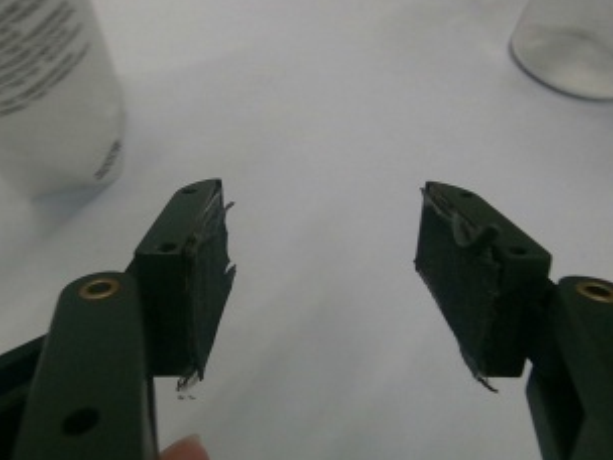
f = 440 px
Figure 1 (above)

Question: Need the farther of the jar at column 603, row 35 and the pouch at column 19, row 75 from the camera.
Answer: The jar.

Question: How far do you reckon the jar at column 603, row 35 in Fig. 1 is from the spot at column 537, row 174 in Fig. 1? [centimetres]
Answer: Approximately 8.0 cm.

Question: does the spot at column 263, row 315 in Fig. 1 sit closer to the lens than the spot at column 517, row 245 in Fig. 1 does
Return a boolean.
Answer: False

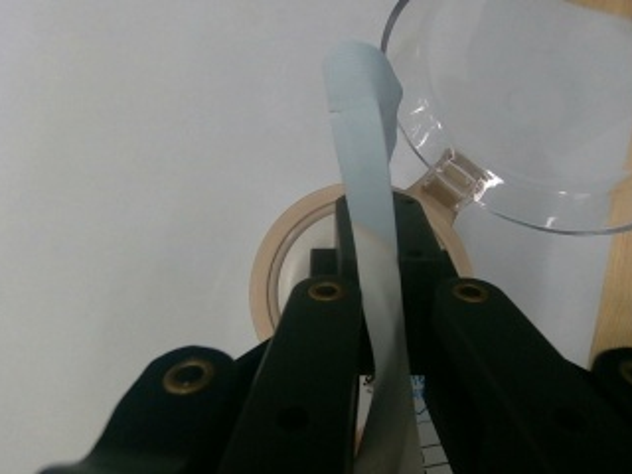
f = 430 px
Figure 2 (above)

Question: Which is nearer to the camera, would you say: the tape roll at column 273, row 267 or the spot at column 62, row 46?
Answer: The tape roll at column 273, row 267.

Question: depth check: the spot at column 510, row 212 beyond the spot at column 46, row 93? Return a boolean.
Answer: False

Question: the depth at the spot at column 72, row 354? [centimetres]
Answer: Approximately 24.3 cm.

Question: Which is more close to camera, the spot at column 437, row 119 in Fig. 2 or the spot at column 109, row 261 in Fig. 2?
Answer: The spot at column 437, row 119 in Fig. 2.

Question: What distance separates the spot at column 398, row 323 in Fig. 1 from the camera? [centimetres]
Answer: Approximately 16.1 cm.

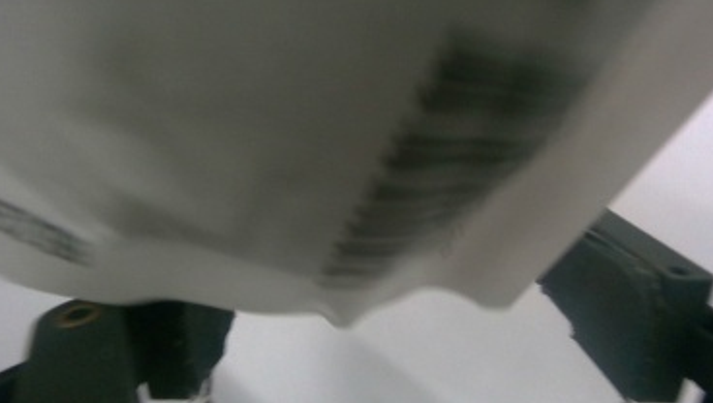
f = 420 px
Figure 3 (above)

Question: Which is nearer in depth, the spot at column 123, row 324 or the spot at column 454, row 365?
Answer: The spot at column 123, row 324.

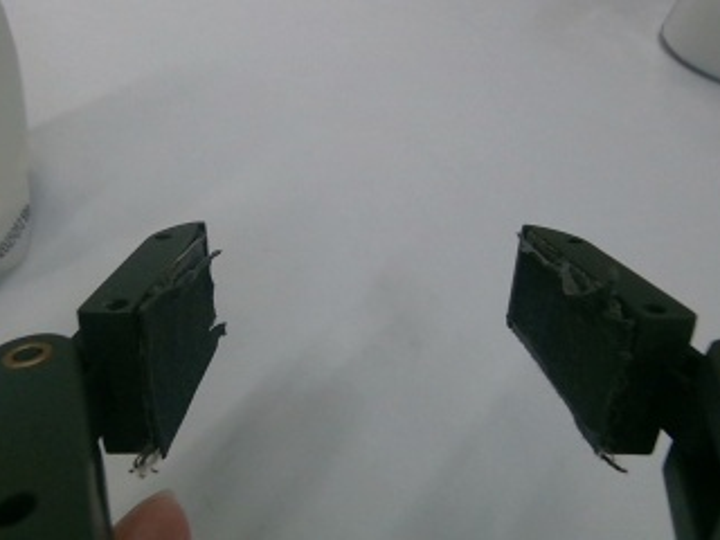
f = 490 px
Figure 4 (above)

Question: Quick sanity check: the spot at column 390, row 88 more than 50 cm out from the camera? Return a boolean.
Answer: False

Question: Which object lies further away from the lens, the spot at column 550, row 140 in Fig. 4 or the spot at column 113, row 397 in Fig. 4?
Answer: The spot at column 550, row 140 in Fig. 4.

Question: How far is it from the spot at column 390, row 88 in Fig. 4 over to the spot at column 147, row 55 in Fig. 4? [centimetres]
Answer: Approximately 11.7 cm.

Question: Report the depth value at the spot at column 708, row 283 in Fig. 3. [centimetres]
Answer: Approximately 6.5 cm.

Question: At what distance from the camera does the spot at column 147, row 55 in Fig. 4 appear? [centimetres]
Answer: Approximately 22.6 cm.

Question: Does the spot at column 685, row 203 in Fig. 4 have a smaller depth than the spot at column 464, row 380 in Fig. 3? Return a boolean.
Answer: False

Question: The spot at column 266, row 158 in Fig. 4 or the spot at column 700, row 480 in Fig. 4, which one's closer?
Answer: The spot at column 700, row 480 in Fig. 4.

